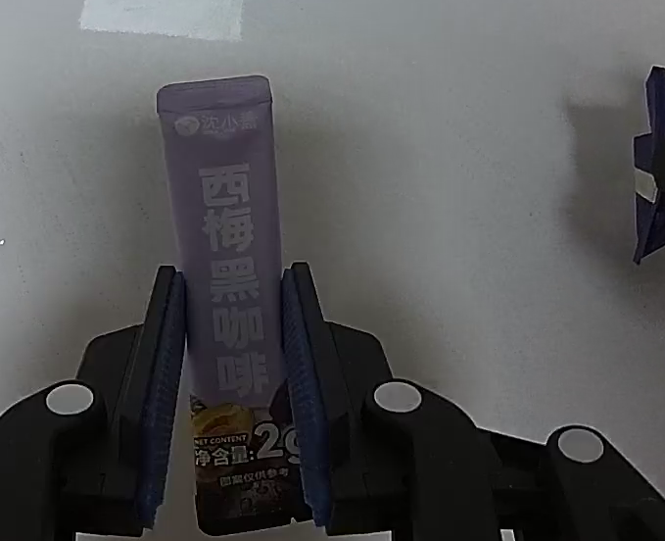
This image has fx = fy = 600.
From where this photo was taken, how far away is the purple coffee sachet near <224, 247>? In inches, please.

The distance from the camera to the purple coffee sachet near <224, 247> is 5.0 in.

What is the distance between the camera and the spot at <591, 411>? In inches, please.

The camera is separated from the spot at <591, 411> by 8.7 in.

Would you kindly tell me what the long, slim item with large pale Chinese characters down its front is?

A sachet of prune black coffee

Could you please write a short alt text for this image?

A two-fingered gripper grasping a purple coffee stick pack above a plain light surface.

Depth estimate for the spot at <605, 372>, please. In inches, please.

The spot at <605, 372> is at a depth of 9.0 in.

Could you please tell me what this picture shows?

A black robotic gripper with blue-lined fingers holds a slim purple sachet with Chinese lettering over a pale grey surface, with part of a dark purple object at the right edge.

